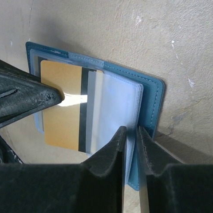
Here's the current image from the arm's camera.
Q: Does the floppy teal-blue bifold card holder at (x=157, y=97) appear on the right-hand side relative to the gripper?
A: yes
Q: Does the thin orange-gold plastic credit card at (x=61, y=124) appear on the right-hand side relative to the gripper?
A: no
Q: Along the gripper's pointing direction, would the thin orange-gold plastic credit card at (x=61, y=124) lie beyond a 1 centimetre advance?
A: yes
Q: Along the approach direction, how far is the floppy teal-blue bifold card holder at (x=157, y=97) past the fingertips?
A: approximately 0.9 centimetres
